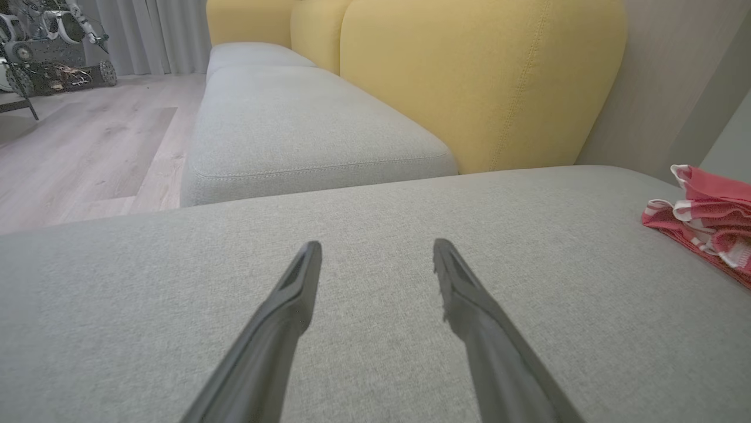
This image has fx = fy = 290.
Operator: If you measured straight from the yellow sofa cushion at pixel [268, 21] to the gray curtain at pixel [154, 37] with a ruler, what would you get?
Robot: 134.5 cm.
